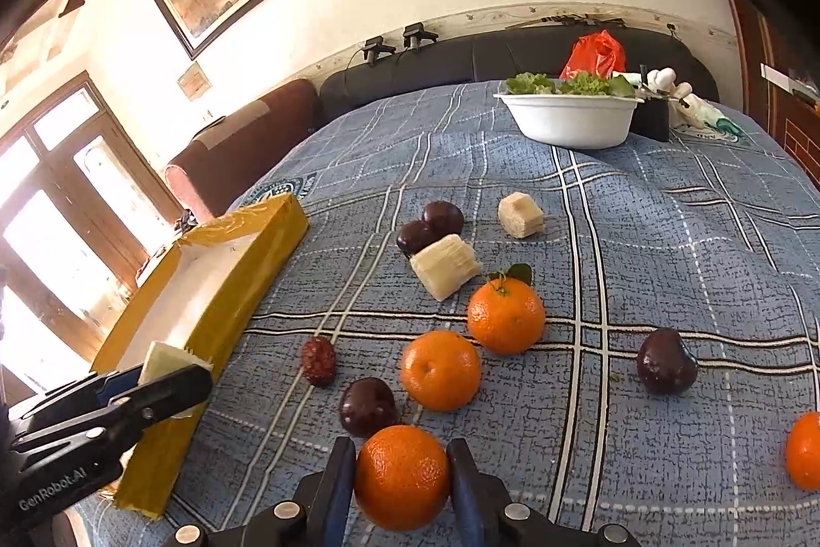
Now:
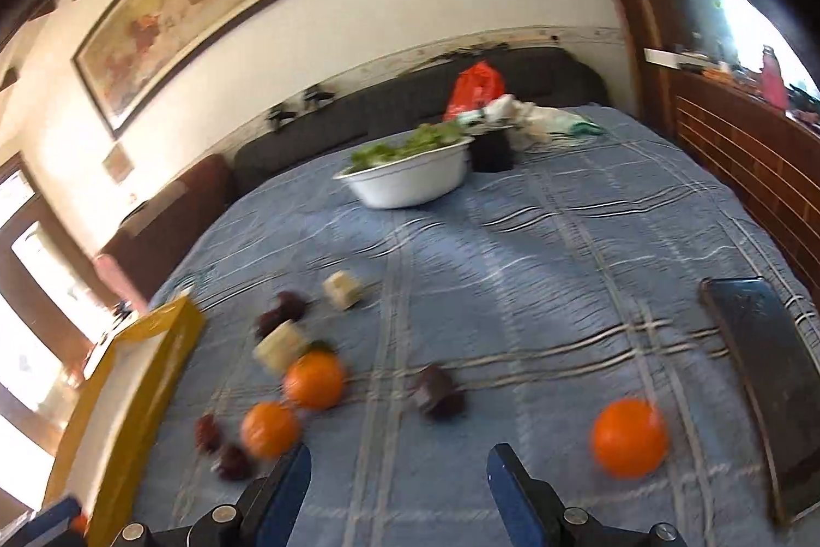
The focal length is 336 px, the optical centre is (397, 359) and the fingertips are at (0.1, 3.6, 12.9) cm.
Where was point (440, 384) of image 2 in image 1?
[675, 351]
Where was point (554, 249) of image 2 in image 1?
[736, 238]
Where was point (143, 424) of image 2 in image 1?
[223, 331]
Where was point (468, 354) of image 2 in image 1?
[675, 324]
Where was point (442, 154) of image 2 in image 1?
[617, 105]
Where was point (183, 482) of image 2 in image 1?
[273, 422]
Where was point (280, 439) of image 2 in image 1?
[462, 383]
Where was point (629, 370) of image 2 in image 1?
[807, 383]
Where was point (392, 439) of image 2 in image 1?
[605, 406]
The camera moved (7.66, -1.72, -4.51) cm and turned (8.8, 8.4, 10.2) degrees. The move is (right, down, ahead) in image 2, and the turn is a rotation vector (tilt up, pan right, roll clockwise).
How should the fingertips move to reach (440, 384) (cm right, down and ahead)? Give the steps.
In image 1: (675, 351)
Lens distortion: too large to triangulate
Depth by eye ≈ 16.5 cm
Right of the camera = (x − centre x) × depth ÷ focal length = (440 − 397) × 16.5 ÷ 336 = 2.1 cm
Down from the camera = (y − centre y) × depth ÷ focal length = (384 − 359) × 16.5 ÷ 336 = 1.2 cm
From the fingertips = (right, down, depth) − fingertips = (2.1, 1.2, 16.5) − (0.1, 3.6, 12.9) = (2.0, -2.4, 3.6) cm
If I closed now, would that point be between the fingertips? no
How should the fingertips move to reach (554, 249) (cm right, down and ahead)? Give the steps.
In image 1: (736, 238)
Lens distortion: too large to triangulate
Depth by eye ≈ 21.0 cm
Right of the camera ≈ 11.1 cm
Down from the camera ≈ -7.8 cm
From the fingertips = (right, down, depth) − fingertips = (11.1, -7.8, 21.0) − (0.1, 3.6, 12.9) = (11.0, -11.4, 8.1) cm
If I closed now, would that point be between the fingertips? no
